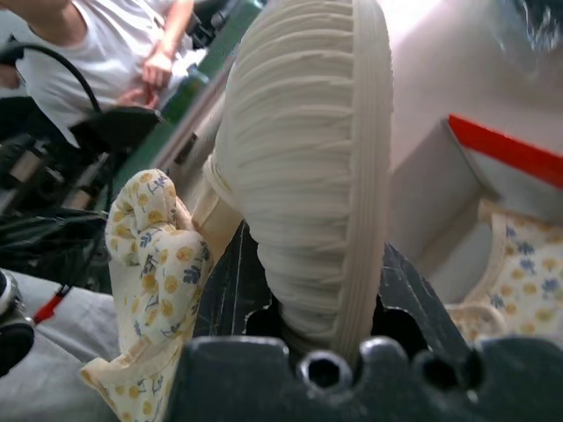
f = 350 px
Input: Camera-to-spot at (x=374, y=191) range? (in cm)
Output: 6.1
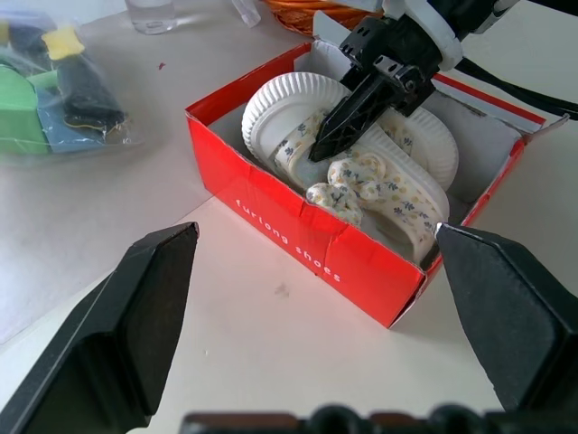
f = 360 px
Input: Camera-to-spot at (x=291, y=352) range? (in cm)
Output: 22.9
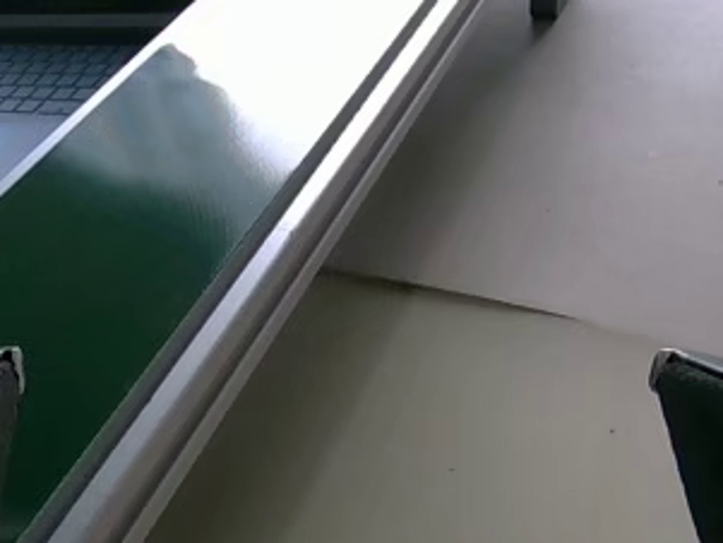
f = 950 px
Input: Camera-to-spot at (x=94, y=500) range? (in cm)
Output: 16.4
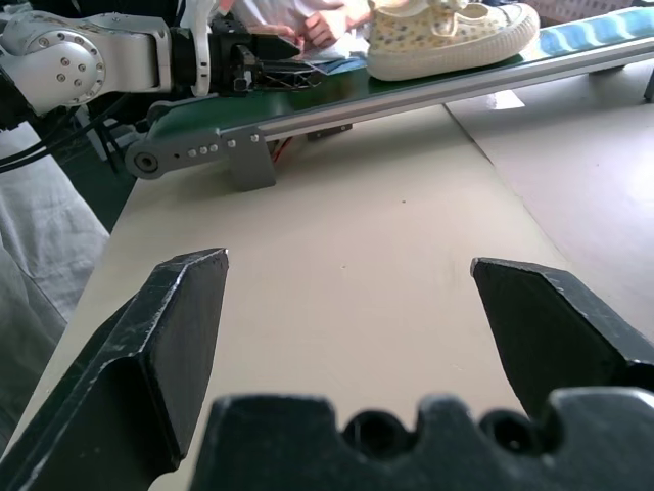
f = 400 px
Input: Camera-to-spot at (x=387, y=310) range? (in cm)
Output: 26.4
